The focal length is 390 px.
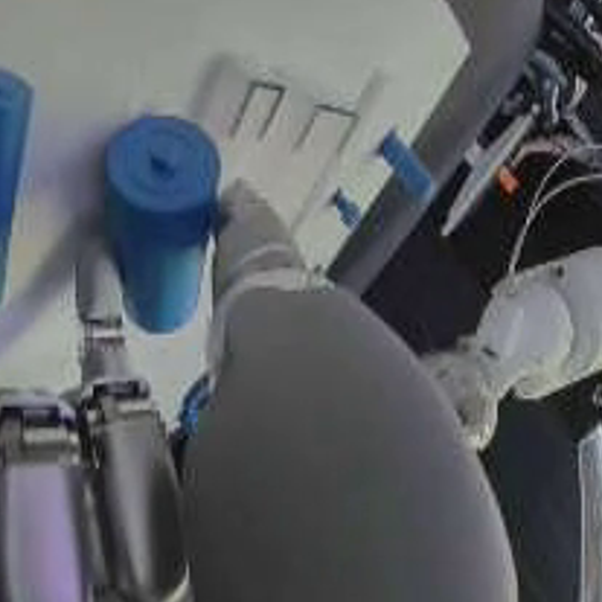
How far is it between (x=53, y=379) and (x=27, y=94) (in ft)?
0.40

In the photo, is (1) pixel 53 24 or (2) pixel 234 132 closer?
(1) pixel 53 24

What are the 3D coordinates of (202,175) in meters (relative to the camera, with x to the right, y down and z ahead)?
(-0.028, -0.030, 0.111)

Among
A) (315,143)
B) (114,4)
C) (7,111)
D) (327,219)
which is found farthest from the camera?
(327,219)

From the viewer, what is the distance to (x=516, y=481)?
166.6 centimetres

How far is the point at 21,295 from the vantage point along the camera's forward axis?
10.7 centimetres

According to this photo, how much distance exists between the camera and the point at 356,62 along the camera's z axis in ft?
0.62

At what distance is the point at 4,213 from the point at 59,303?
66 millimetres

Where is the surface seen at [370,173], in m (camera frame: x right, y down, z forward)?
(0.057, -0.081, 0.311)

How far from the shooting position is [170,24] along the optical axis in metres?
0.10

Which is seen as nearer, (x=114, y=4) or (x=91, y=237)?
(x=114, y=4)

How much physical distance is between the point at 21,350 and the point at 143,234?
69 mm

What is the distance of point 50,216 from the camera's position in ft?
0.33

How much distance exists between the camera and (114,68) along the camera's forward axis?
0.09 metres

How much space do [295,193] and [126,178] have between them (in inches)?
3.97

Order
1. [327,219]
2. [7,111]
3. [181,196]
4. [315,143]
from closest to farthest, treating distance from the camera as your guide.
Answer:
[7,111], [181,196], [315,143], [327,219]

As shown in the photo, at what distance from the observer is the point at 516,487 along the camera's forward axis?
1.65 meters

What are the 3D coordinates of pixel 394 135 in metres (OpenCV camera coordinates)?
(0.068, -0.091, 0.269)

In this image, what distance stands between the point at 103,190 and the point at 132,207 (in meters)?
0.02

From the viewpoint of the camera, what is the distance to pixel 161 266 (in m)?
0.12

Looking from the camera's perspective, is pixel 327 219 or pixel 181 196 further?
pixel 327 219

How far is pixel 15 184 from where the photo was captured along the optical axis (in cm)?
6.8

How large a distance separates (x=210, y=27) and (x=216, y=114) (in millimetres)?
26
